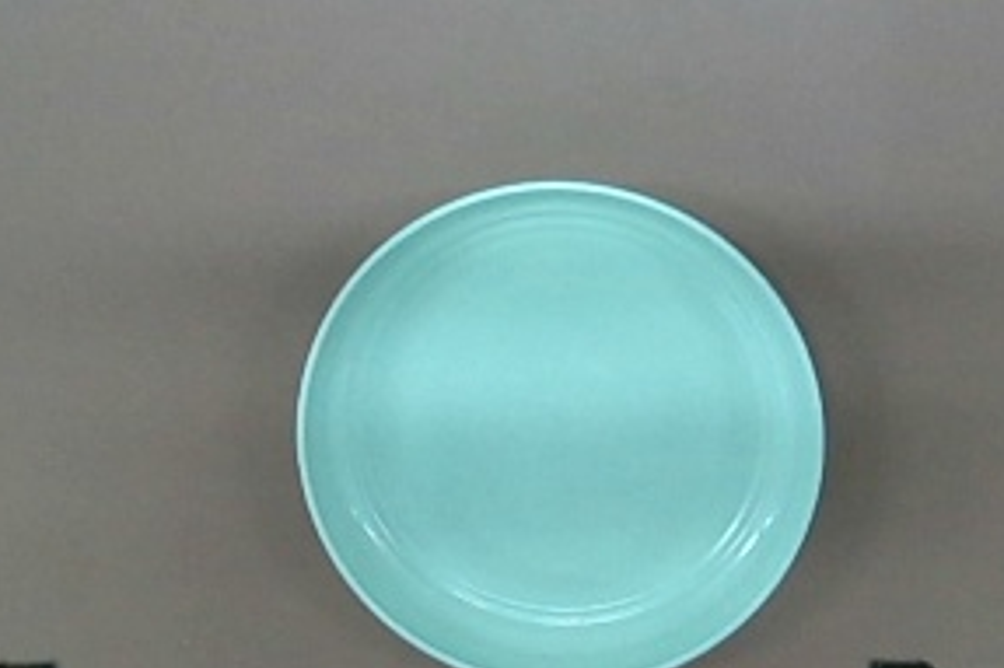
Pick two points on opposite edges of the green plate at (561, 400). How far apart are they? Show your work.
Physical size ≈ 19.5 cm
Edges: (299, 435), (820, 435)
Size in pixels = 820 − 299 = 521 px
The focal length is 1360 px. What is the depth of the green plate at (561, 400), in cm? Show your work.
Depth = focal length × physical size ÷ size in pixels = 1360 × 19.5 ÷ 521 = 50.9 cm
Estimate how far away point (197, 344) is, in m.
0.532
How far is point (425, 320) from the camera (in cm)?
52.0
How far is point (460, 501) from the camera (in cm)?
52.9
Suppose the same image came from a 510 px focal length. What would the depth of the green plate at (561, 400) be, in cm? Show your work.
Depth = focal length × physical size ÷ size in pixels = 510 × 19.5 ÷ 521 = 19.1 cm
